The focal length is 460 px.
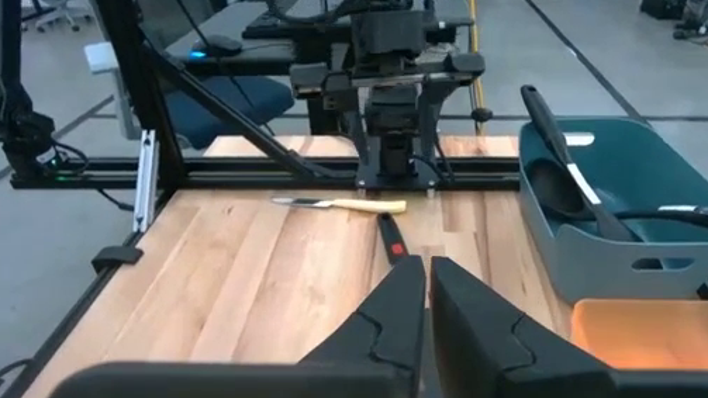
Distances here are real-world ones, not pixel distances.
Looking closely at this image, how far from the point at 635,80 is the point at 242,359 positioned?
3628 millimetres

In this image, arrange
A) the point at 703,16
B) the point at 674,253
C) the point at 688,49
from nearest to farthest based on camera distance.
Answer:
the point at 674,253 < the point at 688,49 < the point at 703,16

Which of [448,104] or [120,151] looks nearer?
[120,151]

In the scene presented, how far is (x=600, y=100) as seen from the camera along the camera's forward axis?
294.0 centimetres

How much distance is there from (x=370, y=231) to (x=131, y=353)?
12.57 inches

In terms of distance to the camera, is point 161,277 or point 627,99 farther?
point 627,99

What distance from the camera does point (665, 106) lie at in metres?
2.816

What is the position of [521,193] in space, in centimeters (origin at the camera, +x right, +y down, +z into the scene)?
(24.1, -0.8, 64.1)

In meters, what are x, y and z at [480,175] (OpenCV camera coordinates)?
(0.203, -0.038, 0.719)

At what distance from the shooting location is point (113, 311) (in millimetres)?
556

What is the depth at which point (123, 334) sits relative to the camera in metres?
0.527

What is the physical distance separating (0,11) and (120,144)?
224.9 cm

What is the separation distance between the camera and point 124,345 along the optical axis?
0.514m

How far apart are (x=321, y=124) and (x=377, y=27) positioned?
0.832 meters

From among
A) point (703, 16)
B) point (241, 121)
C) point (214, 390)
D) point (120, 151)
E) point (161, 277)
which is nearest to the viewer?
point (214, 390)

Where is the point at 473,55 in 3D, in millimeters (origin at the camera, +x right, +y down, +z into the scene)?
(115, -138, 431)

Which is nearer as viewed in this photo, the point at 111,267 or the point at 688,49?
the point at 111,267

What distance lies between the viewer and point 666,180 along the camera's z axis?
550 millimetres

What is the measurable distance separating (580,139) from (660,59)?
3733 millimetres

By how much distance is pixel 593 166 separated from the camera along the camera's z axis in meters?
0.657

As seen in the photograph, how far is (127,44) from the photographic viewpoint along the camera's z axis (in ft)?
2.062

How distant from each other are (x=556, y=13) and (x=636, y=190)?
4.982 m

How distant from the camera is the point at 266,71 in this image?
3.731 ft
